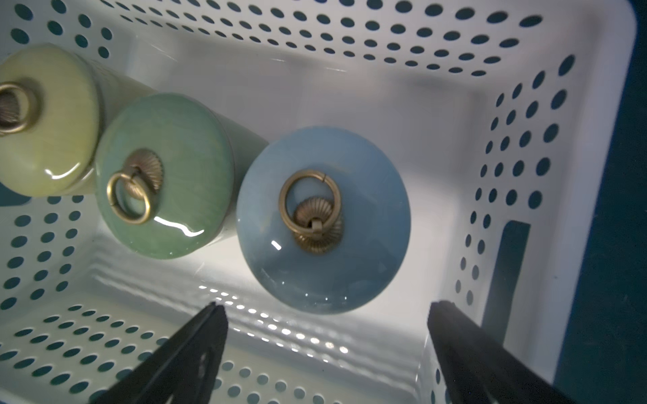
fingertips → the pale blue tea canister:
4.4 cm
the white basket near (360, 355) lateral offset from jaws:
3.0 cm to the right
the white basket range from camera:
18.7 cm
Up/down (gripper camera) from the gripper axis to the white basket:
down
